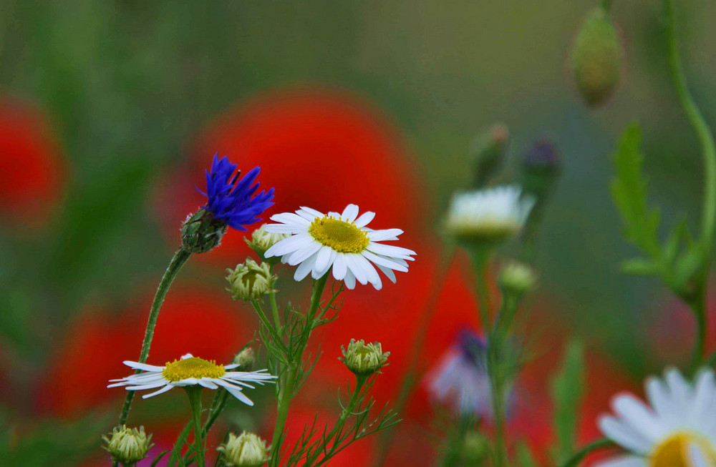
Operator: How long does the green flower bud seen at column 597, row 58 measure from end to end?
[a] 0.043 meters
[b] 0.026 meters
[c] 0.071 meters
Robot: [b]
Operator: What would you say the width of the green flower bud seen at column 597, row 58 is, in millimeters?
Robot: 13 millimeters
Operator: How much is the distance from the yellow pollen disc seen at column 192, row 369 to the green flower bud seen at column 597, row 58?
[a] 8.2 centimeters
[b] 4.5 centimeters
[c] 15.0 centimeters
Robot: [c]
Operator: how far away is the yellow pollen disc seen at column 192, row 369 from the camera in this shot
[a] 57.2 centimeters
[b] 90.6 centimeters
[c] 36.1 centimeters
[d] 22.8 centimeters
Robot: [d]
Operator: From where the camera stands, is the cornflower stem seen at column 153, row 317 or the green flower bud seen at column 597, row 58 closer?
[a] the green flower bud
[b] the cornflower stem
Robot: [b]
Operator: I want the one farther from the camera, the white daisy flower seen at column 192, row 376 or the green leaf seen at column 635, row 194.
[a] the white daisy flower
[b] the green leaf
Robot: [b]
